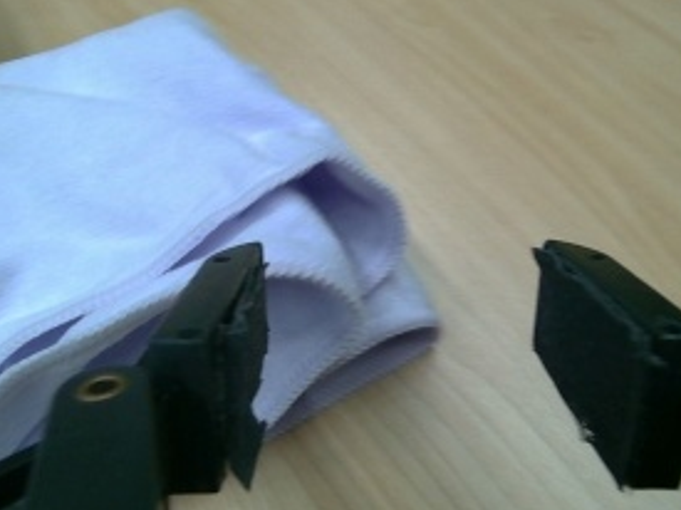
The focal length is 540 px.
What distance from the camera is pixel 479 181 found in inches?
9.33

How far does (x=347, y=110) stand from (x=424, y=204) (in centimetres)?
6.6

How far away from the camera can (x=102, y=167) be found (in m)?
0.20

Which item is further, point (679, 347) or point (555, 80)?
point (555, 80)

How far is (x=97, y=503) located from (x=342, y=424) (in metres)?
0.14

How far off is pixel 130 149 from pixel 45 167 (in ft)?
0.10

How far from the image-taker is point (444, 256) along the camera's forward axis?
219mm

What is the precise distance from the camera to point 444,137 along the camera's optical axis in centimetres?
25.1

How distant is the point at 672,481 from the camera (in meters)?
0.07

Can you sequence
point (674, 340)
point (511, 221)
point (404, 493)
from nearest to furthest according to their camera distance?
point (674, 340) < point (404, 493) < point (511, 221)

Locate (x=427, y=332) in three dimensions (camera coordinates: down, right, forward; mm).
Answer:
(29, 32, 200)

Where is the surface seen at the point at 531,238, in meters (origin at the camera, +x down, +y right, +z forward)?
(-0.007, 0.079, 0.222)

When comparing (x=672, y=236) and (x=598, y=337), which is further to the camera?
(x=672, y=236)

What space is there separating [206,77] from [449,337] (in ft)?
0.45

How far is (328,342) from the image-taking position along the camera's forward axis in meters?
0.16

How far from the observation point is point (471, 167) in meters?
0.24

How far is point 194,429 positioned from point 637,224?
0.21 meters

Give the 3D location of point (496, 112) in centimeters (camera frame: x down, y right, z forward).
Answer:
(-6.9, 7.6, 25.8)

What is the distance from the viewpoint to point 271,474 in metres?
0.18

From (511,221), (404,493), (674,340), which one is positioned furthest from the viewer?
(511,221)

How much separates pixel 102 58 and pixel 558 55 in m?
0.22

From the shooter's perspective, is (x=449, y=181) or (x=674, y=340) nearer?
(x=674, y=340)

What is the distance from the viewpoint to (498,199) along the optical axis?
232mm
